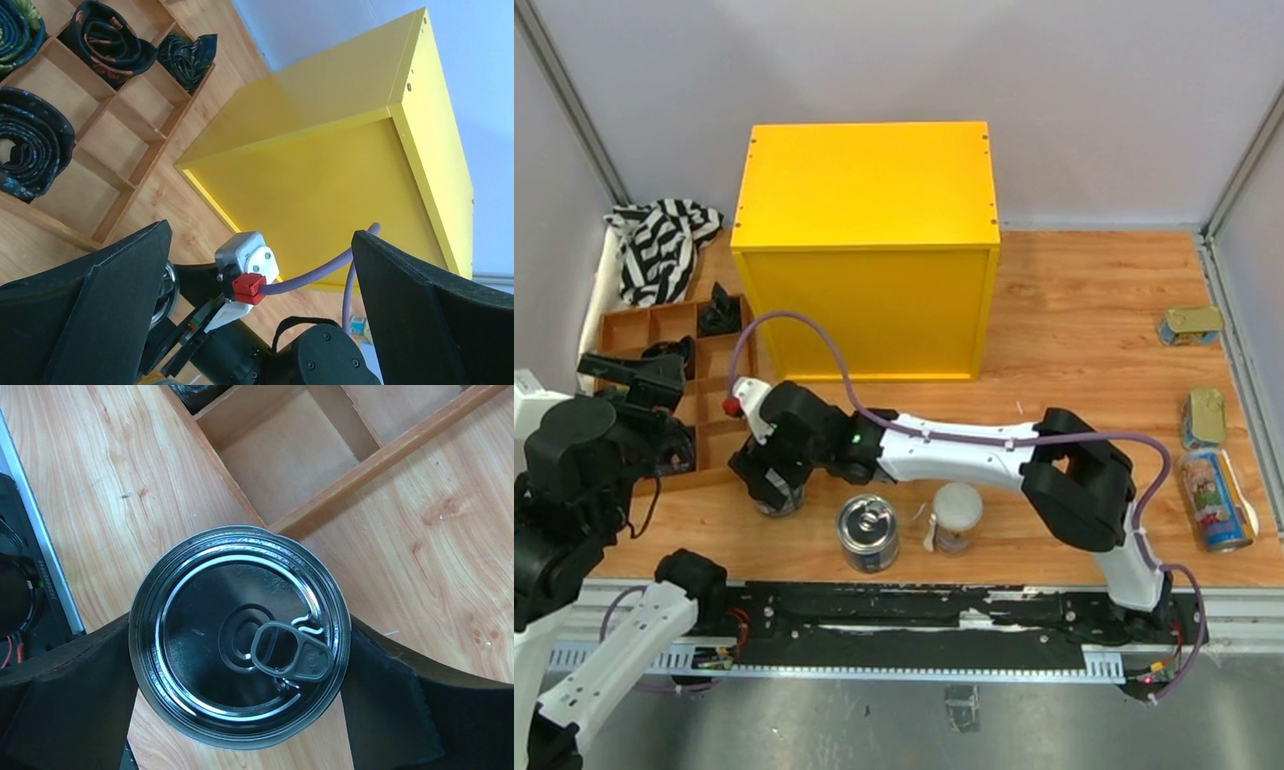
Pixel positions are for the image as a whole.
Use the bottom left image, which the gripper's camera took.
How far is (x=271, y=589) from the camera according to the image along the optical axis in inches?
4.53

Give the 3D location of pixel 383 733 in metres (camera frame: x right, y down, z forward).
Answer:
(0.037, 0.045, 0.088)

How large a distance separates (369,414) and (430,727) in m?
0.217

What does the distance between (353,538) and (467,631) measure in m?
0.101

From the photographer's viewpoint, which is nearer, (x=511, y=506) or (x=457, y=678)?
(x=457, y=678)

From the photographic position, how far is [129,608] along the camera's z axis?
0.244 metres

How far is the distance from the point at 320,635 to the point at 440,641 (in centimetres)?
14.8

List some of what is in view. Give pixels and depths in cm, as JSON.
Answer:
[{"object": "wide silver-topped can", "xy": [239, 637], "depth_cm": 11.4}]

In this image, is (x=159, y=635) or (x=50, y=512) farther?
(x=50, y=512)

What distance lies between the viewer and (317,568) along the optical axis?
114mm

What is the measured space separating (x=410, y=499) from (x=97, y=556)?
0.240 meters

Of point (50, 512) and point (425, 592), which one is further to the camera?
point (50, 512)

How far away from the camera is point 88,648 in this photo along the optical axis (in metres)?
0.094

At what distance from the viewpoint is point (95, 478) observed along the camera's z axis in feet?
0.818

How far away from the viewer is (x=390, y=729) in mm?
83

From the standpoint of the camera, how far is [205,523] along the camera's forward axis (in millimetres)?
237

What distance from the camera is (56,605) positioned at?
247 mm

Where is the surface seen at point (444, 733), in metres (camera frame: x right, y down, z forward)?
(0.037, 0.031, 0.061)
